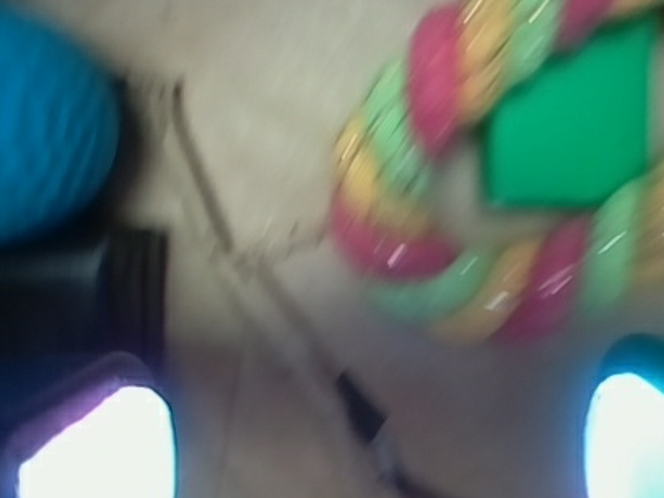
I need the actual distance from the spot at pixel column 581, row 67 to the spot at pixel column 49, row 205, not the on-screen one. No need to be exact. 0.09m.
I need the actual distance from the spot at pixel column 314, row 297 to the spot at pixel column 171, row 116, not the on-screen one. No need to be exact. 0.05m.
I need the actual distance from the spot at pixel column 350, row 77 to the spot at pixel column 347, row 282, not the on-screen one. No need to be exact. 0.04m.
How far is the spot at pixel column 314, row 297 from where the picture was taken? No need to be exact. 0.11m.
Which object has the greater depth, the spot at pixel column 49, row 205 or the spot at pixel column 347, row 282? The spot at pixel column 347, row 282.
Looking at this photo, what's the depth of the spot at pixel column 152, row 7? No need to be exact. 0.10m.
